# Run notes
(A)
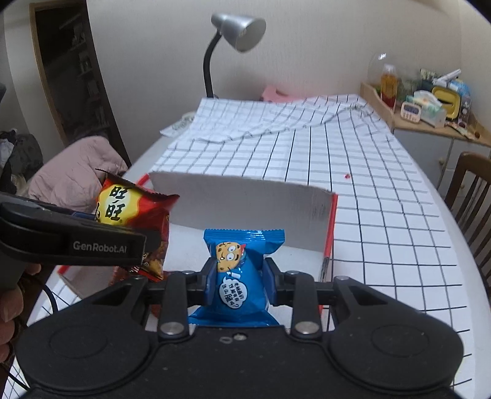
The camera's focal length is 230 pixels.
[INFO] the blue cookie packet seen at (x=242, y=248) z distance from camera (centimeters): 14.3
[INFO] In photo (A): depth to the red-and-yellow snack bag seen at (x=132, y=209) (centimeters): 17.4
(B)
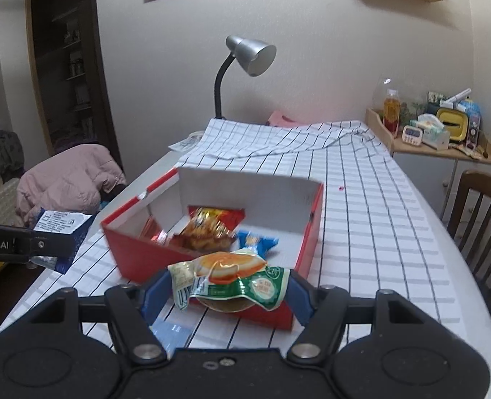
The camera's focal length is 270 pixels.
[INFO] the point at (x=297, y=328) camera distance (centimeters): 30.8
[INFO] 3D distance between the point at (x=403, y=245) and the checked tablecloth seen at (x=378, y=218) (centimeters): 9.2
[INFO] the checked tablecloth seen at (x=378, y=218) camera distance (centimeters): 50.5
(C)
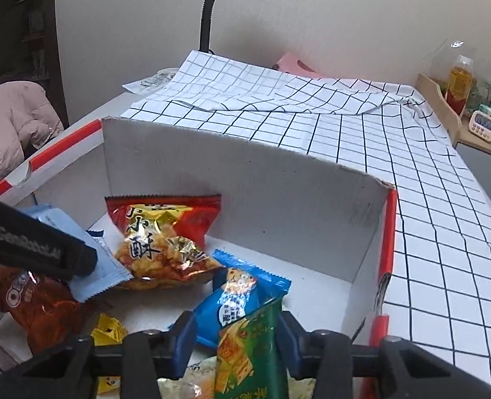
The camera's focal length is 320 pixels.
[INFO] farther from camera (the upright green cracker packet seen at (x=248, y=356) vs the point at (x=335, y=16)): point at (x=335, y=16)
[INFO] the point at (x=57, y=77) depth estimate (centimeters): 223.4
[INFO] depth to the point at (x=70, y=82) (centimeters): 106.3
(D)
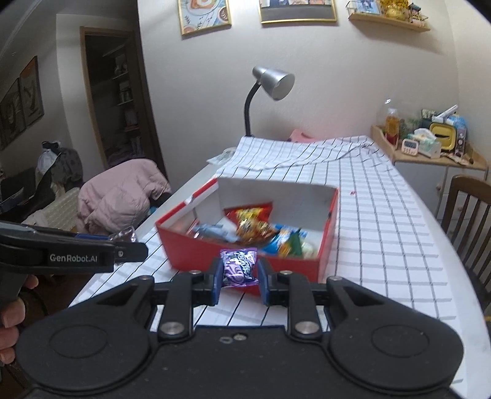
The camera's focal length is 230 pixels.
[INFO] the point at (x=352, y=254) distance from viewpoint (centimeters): 39.8
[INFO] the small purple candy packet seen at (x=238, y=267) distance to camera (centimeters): 14.3
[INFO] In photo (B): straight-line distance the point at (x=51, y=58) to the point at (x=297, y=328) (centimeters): 370.1
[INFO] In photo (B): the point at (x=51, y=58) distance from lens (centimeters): 232.6
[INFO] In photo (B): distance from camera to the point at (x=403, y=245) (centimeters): 42.5
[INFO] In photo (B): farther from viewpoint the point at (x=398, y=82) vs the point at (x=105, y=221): point at (x=398, y=82)
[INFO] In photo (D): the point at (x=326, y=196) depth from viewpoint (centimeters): 43.1
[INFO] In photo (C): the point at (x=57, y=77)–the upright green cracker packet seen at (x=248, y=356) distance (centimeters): 284.5
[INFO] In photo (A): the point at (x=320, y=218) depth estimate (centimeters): 27.7
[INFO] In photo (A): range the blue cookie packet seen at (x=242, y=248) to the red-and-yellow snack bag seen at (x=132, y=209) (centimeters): 9.9
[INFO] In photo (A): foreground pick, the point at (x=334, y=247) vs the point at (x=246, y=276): point at (x=246, y=276)
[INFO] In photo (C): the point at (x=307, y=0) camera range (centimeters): 80.8
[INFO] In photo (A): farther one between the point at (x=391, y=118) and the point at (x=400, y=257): point at (x=391, y=118)
